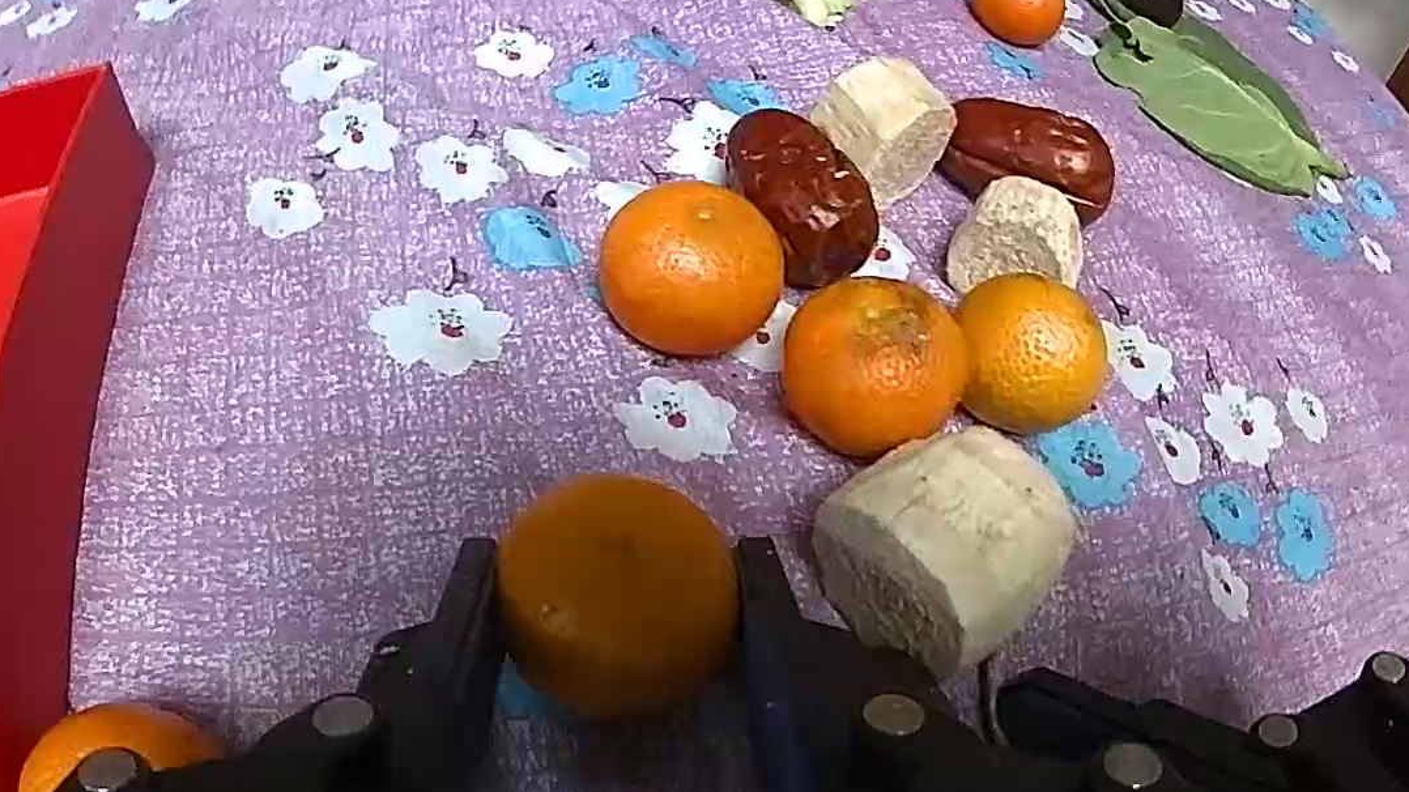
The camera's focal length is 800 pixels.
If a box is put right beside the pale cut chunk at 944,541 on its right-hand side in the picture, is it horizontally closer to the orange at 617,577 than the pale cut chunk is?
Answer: No
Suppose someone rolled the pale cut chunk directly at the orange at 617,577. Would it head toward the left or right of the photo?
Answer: Left
